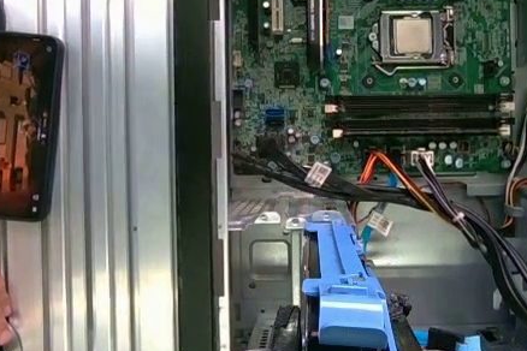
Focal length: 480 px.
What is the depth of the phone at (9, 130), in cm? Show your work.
Physical size: about 16.5 cm
Endpoints: (2, 217), (18, 33)
Apparent size = sqrt((18 - 2)^2 + (217 - 33)^2) = 185 px
Distance from the camera = focal length * physical size / apparent size = 480 * 16.5 / 185 = 42.8 cm
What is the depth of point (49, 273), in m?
0.430
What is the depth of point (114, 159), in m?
0.430
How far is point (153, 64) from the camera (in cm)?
42.9
